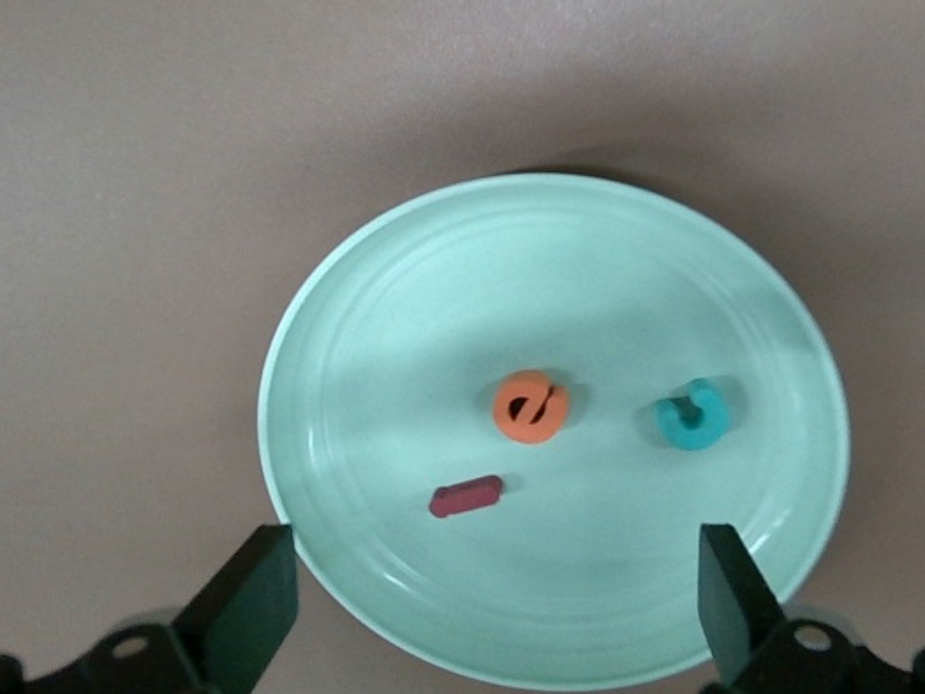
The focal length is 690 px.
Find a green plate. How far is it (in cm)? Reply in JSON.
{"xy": [594, 282], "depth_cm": 22.6}
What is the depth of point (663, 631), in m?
0.255
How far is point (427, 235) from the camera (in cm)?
21.7
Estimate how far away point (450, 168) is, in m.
0.225
